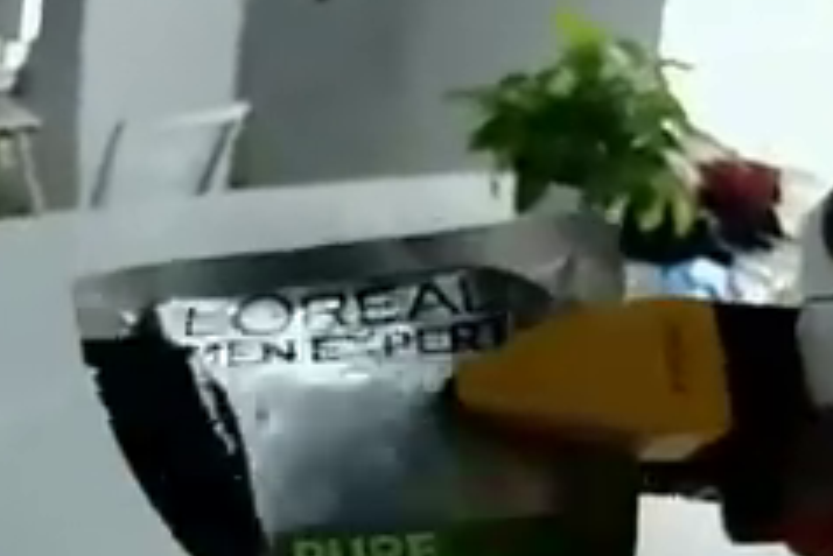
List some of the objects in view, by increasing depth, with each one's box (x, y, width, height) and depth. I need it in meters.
green potted plant: [458, 14, 242, 234]; 1.006 m
white chair: [88, 101, 160, 105]; 1.324 m

